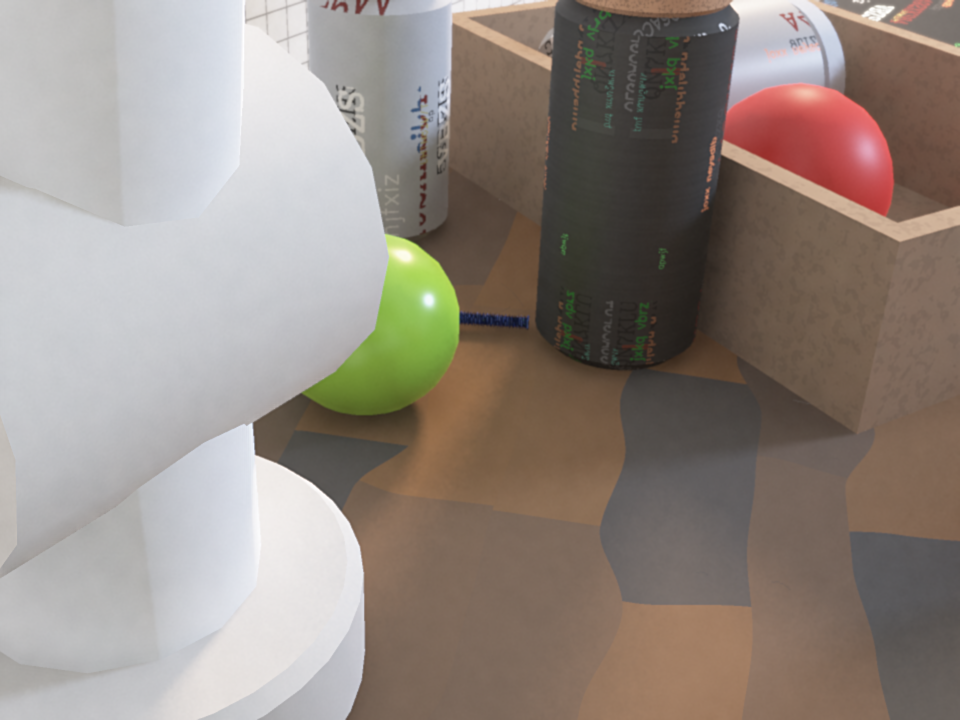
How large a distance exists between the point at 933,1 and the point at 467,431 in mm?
730

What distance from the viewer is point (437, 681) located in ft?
1.091

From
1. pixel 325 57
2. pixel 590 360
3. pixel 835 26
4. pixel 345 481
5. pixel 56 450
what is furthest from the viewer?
pixel 835 26

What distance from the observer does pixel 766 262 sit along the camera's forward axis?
46.1 cm

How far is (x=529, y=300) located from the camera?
1.715 feet

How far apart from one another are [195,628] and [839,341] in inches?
9.95

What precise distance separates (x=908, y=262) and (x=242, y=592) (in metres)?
0.244

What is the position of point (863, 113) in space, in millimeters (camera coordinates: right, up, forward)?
(156, 100, 506)

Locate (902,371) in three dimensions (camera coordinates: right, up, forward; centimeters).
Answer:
(14.9, -0.4, 44.0)

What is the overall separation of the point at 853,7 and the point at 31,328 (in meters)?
0.877

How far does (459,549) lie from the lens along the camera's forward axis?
14.97 inches

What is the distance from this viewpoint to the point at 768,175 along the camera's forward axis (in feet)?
1.480

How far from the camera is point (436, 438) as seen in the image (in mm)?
432

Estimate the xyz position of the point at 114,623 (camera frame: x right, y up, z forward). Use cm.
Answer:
(-8.1, -5.9, 27.8)

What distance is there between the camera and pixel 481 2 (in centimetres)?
119.6

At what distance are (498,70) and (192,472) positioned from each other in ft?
1.182

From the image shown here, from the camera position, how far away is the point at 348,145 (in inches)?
10.86

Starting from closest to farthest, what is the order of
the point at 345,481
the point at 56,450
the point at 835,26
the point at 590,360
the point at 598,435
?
the point at 56,450
the point at 345,481
the point at 598,435
the point at 590,360
the point at 835,26

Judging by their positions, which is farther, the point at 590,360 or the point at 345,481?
the point at 590,360

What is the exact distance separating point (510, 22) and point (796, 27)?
14.2 centimetres

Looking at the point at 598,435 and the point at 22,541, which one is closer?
the point at 22,541

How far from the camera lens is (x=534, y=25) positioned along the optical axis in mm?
643
